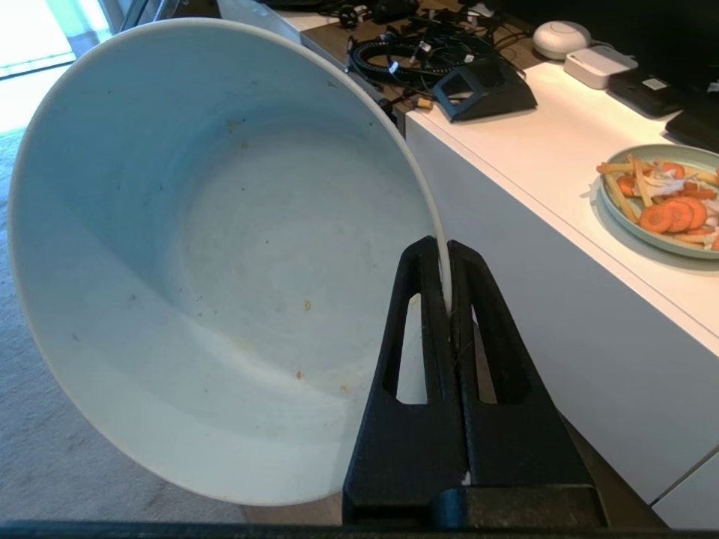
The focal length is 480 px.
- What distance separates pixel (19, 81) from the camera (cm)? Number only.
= 183.5
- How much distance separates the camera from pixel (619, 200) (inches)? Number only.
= 21.4
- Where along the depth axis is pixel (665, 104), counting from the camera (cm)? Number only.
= 67.7
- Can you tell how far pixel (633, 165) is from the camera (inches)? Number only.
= 22.2
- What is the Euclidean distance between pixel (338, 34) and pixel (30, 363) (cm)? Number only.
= 87.8
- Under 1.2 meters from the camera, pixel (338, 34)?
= yep
